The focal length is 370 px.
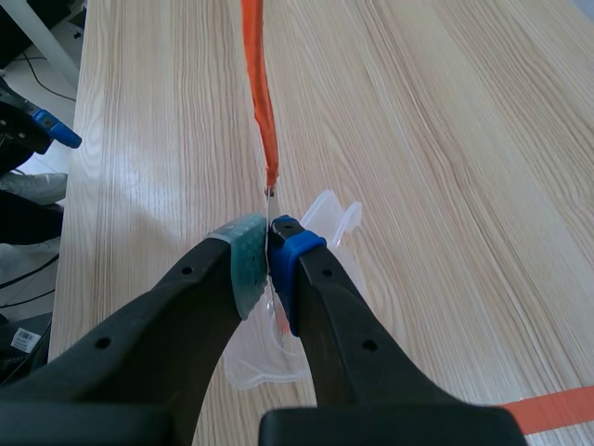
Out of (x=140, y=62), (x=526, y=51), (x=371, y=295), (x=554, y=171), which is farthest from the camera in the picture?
(x=140, y=62)

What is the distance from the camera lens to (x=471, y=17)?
16.66 inches

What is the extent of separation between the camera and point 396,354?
0.06m

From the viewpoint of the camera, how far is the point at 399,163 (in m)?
0.35

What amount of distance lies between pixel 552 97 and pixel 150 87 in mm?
438

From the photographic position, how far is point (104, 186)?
0.37 m

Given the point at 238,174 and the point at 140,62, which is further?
the point at 140,62

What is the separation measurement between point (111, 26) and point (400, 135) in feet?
1.37

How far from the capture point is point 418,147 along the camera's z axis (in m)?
0.35

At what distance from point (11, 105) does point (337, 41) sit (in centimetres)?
33.0

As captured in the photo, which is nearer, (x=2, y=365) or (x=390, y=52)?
(x=390, y=52)

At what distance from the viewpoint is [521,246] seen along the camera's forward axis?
0.30 m

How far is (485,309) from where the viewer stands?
28.2cm

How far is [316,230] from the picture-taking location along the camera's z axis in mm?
326

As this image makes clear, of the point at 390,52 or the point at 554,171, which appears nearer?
the point at 554,171

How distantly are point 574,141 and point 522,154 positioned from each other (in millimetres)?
51

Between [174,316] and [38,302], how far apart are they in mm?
1104

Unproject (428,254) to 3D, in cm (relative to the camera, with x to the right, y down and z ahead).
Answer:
(10.6, 2.8, 30.7)

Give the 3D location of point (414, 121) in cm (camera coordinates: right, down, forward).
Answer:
(11.3, -10.1, 36.7)

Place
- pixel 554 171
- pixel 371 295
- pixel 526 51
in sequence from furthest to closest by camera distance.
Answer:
pixel 526 51 > pixel 554 171 > pixel 371 295

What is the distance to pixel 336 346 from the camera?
0.219 feet

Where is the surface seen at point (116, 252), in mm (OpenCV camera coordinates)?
(-175, 29, 338)

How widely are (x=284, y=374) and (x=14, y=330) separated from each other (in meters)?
0.45
